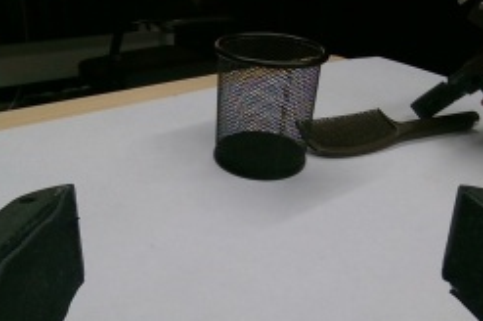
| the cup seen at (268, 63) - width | 3.0 inches |
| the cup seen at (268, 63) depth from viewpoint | 11.8 inches |
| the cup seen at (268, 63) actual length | 5.0 inches |
